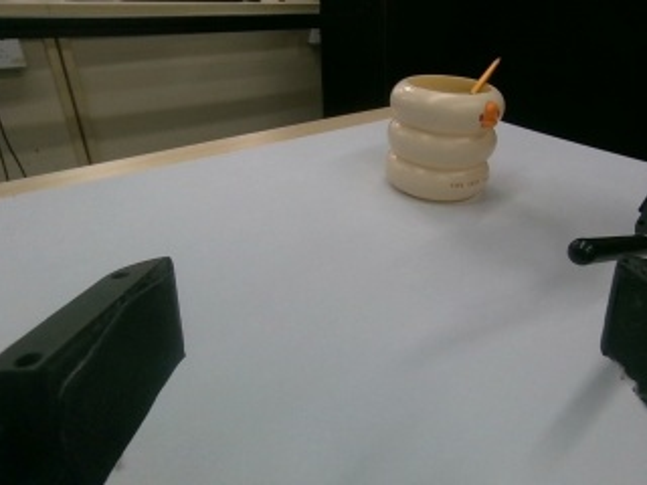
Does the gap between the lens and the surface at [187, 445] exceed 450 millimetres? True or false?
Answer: False
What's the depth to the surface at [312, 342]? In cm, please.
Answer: 25.0 centimetres
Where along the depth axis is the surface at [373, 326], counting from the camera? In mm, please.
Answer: 261 millimetres
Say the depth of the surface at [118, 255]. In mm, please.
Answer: 320 millimetres
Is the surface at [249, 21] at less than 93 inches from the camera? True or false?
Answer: True
